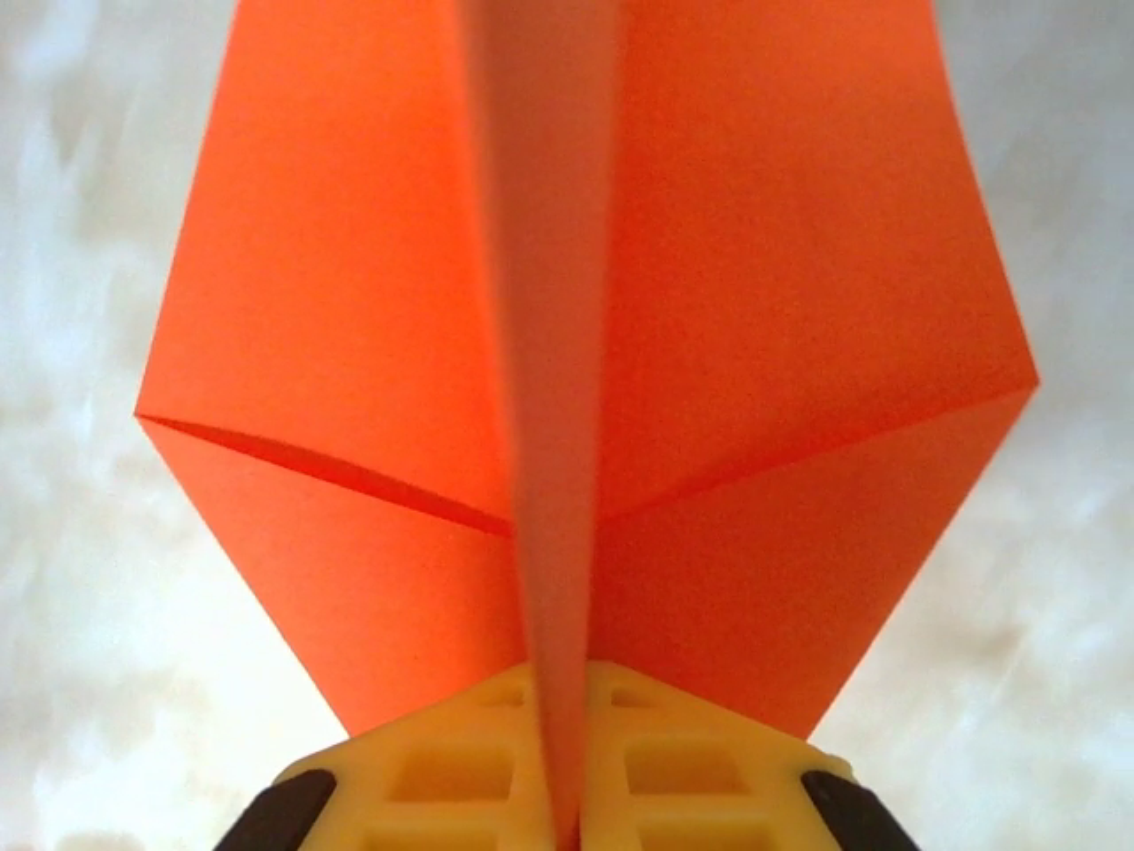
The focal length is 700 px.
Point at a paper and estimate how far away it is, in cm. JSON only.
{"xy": [695, 320], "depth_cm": 6.7}
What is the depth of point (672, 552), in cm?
7.2
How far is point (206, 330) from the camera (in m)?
0.07
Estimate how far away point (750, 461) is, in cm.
6.8
